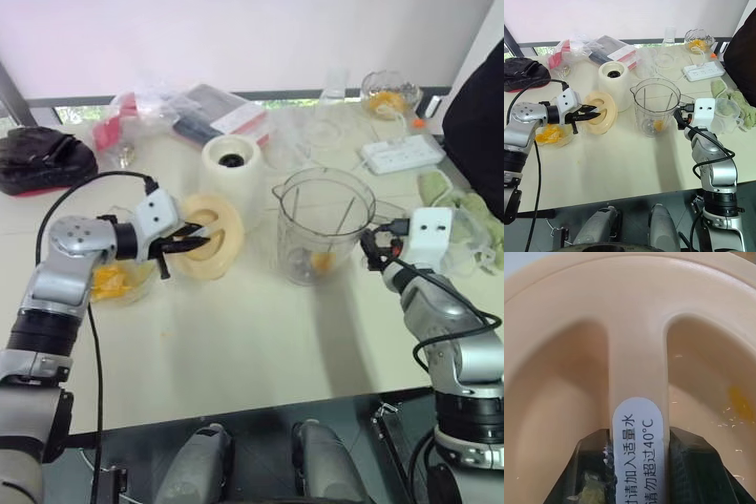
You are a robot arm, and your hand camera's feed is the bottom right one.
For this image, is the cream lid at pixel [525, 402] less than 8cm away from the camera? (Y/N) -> N
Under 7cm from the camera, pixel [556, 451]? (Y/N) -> N
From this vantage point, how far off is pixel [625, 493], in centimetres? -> 8.4cm
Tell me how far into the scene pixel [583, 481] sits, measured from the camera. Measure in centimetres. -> 6.9cm
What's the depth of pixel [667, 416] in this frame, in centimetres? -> 9.1cm
